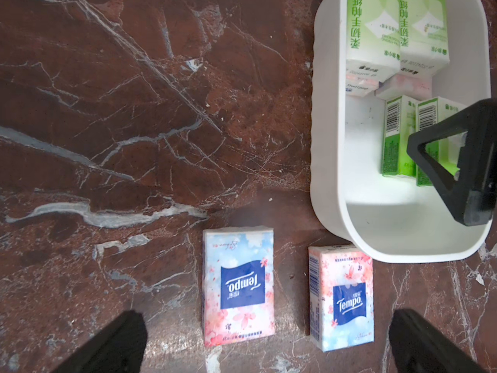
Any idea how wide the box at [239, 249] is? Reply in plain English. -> In reality, the box at [239, 249] is 5.1 centimetres wide.
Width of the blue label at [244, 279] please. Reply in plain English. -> Side to side, the width of the blue label at [244, 279] is about 3.1 centimetres.
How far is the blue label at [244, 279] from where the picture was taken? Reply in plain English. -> From where the picture was taken, the blue label at [244, 279] is about 18.5 centimetres away.
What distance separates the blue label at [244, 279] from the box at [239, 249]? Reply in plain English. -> The blue label at [244, 279] and the box at [239, 249] sit about 2.0 centimetres from each other.
